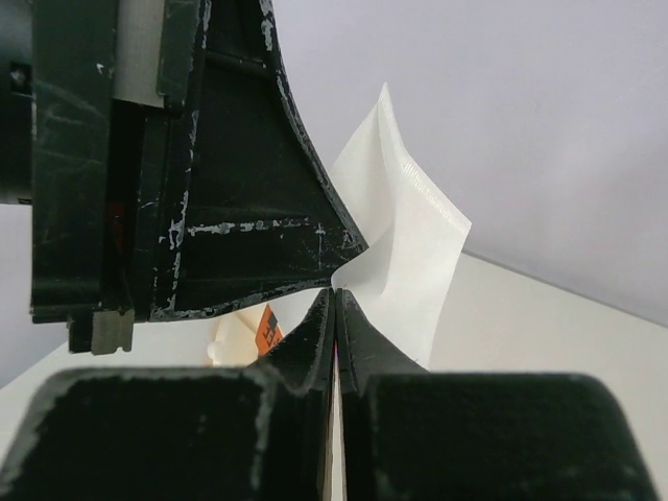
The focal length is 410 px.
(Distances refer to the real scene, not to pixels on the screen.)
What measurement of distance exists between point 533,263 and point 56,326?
2.507ft

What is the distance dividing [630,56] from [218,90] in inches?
20.03

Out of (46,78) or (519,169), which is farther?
(519,169)

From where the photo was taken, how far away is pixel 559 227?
592mm

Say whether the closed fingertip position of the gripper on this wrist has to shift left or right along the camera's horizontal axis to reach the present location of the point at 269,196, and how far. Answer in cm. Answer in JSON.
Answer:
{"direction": "left", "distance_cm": 1.9}

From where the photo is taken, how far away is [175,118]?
3.31 inches

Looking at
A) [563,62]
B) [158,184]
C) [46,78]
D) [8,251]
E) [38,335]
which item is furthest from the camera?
[38,335]

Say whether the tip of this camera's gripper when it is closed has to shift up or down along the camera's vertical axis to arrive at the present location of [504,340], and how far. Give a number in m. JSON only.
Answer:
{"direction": "down", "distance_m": 0.105}

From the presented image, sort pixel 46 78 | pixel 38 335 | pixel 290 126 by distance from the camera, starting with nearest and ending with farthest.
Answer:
pixel 46 78 < pixel 290 126 < pixel 38 335

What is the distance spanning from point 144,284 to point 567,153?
1.869ft

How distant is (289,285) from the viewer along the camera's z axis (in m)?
0.132

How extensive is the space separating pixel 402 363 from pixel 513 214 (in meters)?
0.606

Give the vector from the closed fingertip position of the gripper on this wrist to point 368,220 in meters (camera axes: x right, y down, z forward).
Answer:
(0.013, -0.030, 0.013)

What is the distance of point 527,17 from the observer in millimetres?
466

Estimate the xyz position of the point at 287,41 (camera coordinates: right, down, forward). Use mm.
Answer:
(-87, -359, 688)

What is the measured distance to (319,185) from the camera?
12.7cm

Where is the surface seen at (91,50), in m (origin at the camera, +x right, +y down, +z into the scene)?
(-0.040, -0.032, 0.065)

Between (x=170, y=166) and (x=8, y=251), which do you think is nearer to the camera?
(x=170, y=166)

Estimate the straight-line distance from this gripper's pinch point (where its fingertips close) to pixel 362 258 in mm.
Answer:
19

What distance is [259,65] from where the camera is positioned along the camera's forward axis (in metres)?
0.095

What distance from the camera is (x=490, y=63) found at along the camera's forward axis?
519 millimetres

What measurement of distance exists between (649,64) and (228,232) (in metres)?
0.514

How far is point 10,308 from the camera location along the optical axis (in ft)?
1.874

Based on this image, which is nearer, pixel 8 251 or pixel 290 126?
pixel 290 126

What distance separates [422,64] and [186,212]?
1.829ft

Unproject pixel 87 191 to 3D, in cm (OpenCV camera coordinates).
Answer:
(-4.5, -1.1, 7.2)

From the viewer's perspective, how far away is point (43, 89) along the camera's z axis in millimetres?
63
